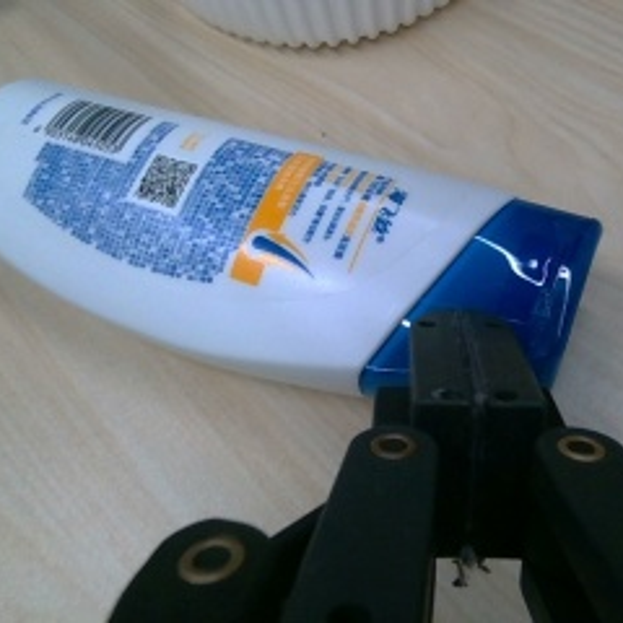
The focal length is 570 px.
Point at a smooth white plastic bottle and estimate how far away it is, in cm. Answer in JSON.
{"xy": [263, 247], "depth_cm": 12.1}
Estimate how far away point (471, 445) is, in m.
0.08
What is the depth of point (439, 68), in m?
0.20
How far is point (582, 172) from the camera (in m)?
0.17
